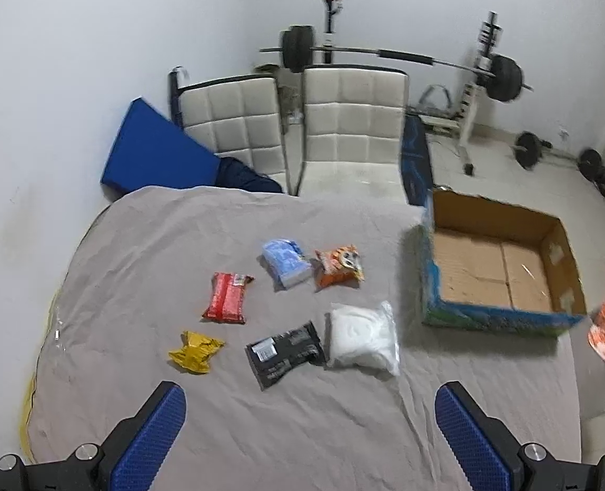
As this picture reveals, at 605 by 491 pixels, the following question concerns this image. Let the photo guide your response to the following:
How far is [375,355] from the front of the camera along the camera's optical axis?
48.3cm

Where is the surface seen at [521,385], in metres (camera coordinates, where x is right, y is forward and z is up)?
(0.396, 0.444, -0.239)

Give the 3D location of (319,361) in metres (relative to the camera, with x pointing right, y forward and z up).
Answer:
(0.028, 0.499, -0.188)

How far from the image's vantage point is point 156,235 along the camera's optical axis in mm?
675

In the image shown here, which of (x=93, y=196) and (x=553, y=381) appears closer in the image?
(x=553, y=381)

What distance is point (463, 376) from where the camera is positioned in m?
0.468

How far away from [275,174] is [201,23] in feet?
2.581

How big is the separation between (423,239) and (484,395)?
331 mm

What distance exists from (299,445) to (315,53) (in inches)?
78.88

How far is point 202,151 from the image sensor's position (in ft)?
3.661

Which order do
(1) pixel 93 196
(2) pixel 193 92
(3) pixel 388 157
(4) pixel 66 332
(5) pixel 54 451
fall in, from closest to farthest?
(5) pixel 54 451 → (4) pixel 66 332 → (1) pixel 93 196 → (2) pixel 193 92 → (3) pixel 388 157

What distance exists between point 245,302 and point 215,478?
31.2 cm

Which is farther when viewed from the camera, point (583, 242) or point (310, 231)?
point (583, 242)

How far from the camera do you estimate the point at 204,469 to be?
38.5 cm

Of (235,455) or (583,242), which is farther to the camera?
(583,242)

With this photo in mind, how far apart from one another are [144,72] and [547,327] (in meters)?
1.266

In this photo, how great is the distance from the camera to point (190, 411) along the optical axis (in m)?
0.444

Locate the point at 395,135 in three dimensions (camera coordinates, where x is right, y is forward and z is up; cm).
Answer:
(36.7, 121.9, 45.3)

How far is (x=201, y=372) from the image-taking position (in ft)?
1.577

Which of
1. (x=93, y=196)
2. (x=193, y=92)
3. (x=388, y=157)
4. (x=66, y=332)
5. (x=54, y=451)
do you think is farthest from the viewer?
(x=388, y=157)

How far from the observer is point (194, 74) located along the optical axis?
3.861 feet

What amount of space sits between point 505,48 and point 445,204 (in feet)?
6.252

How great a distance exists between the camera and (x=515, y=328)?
0.498 m
